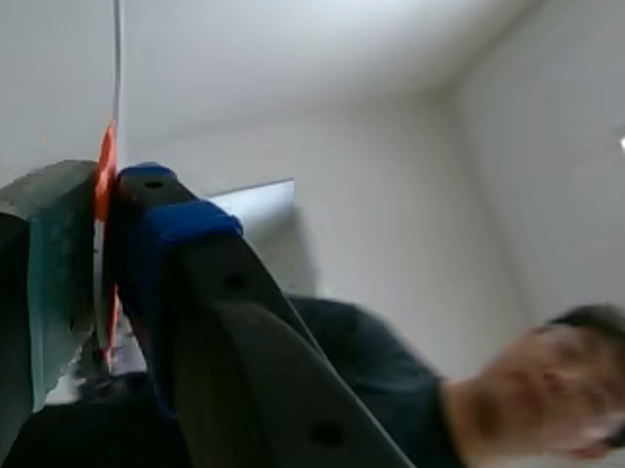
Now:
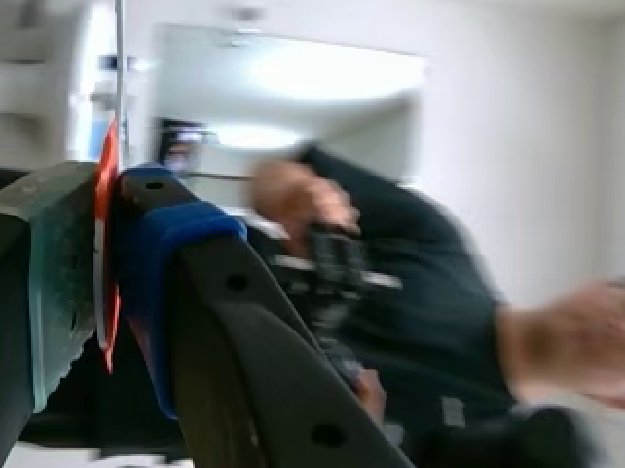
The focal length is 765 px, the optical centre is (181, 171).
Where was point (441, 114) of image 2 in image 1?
[327, 228]
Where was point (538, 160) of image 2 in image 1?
[431, 237]
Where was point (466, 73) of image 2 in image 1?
[336, 180]
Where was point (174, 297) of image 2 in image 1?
on the gripper
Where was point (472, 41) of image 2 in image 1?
[330, 151]
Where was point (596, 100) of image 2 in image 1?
[459, 164]
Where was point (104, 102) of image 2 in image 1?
hidden
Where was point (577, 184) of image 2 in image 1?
[474, 245]
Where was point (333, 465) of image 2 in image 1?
on the gripper
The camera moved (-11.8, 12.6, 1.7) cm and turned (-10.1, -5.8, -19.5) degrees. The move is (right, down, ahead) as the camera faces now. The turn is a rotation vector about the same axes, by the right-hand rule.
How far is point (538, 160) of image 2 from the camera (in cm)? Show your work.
In image 1: (431, 237)
Lens distortion: small
Without the rotation = (431, 237) rotated by (10.1, 5.8, 19.5) degrees = (501, 200)
Shift in y = 200 − 160 = 40 px
Pixels from centre = 200 − 171 = 29 px
Depth = (focal length × move down − pixels from centre × move ahead) / shift = (765 × 12.6 − 29 × 1.7) / 40 = (9639 − 49.3) / 40 = 9589.7 / 40 = 239.7 cm
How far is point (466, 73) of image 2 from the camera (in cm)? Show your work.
In image 1: (336, 180)
Lens distortion: small
Without the rotation = (336, 180) rotated by (10.1, 5.8, 19.5) degrees = (430, 112)
Shift in y = 112 − 73 = 39 px
Pixels from centre = 112 − 171 = -59 px
Depth = (focal length × move down − pixels from centre × move ahead) / shift = (765 × 12.6 − (-59) × 1.7) / 39 = (9639 − (-100.3)) / 39 = 9739.3 / 39 = 249.7 cm
